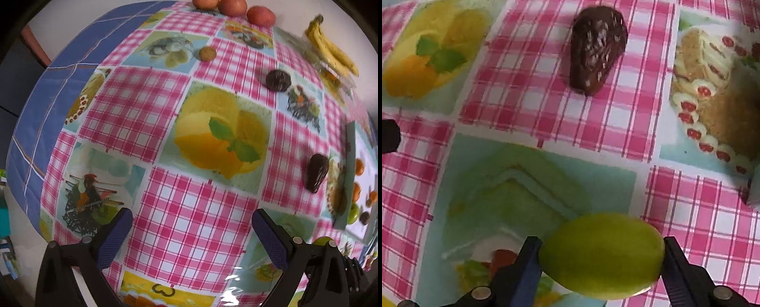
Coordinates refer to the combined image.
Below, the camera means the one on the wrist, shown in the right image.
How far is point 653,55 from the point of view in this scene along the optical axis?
15.3 centimetres

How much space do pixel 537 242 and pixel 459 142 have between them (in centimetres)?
8.6

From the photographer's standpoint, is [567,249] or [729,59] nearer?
[567,249]

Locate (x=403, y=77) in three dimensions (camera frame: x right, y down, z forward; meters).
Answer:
(-0.139, -0.065, 0.181)

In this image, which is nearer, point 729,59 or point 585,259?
point 585,259

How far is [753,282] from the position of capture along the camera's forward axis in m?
0.108

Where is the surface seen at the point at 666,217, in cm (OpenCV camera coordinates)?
(4.9, 3.2, 12.7)

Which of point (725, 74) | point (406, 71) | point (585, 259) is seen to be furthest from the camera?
point (406, 71)

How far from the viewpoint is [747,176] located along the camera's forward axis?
0.125 m

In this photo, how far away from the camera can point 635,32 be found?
0.159 m

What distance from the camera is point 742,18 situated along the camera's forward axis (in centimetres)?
15.1

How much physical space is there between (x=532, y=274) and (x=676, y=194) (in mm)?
83

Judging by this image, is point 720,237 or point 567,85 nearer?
point 720,237

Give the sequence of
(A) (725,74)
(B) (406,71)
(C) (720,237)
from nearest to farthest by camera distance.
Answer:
(C) (720,237) < (A) (725,74) < (B) (406,71)

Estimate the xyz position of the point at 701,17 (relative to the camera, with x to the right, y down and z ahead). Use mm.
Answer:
(91, -101, 156)

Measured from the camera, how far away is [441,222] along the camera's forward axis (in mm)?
142

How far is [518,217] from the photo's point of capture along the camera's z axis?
0.137 meters

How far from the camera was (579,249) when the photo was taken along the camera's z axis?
0.310 ft

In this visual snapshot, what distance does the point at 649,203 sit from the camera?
0.427 feet

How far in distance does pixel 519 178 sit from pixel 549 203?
0.022 m

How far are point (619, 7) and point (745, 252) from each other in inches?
7.01

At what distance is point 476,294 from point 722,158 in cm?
13.6
